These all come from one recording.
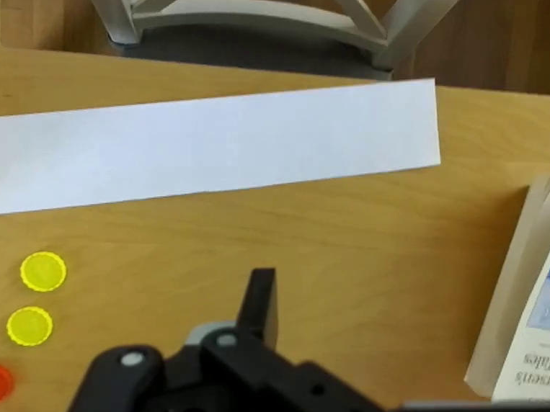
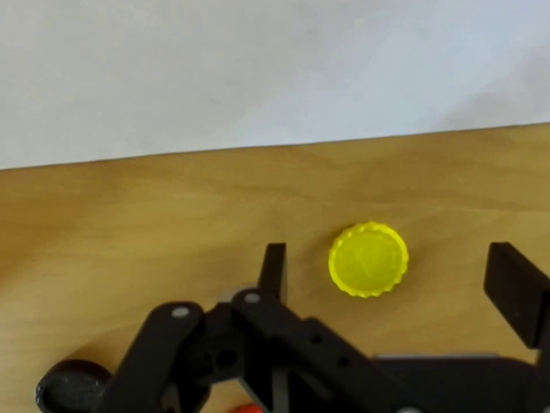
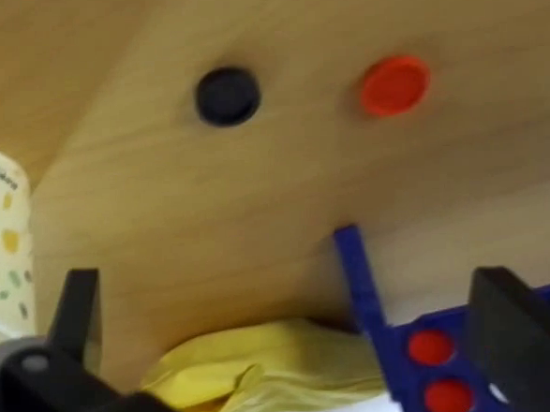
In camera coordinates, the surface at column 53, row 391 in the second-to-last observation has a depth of 182 millimeters.
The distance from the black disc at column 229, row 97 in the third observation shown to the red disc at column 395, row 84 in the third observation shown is 79 millimeters.
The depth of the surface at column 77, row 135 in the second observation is 153 millimeters.
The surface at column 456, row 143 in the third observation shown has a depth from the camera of 389 millimeters.
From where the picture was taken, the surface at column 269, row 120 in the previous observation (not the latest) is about 150 millimeters away.
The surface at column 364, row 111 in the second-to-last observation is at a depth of 148 millimeters.
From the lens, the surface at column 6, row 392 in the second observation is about 194 millimeters away.
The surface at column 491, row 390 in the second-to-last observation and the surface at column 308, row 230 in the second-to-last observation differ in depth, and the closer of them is the surface at column 491, row 390 in the second-to-last observation.
